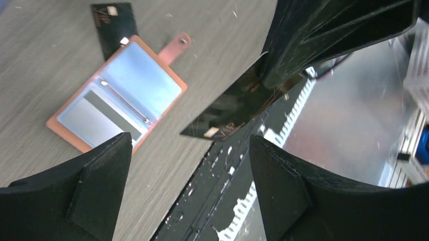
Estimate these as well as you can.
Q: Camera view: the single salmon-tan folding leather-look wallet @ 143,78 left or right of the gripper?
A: left
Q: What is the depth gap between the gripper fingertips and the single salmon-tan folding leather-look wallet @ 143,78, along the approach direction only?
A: roughly 6.2in
